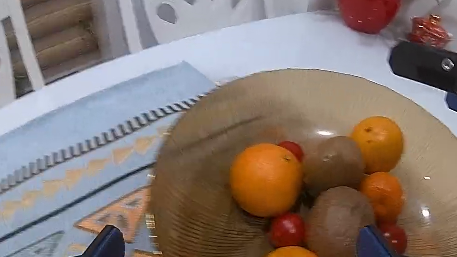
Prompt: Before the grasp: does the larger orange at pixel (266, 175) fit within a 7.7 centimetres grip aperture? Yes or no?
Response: Yes.

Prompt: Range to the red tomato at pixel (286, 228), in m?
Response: 0.207 metres.

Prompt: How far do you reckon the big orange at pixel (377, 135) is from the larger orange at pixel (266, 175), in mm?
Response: 110 millimetres.

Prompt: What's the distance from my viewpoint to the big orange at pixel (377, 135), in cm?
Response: 23.4 centimetres.

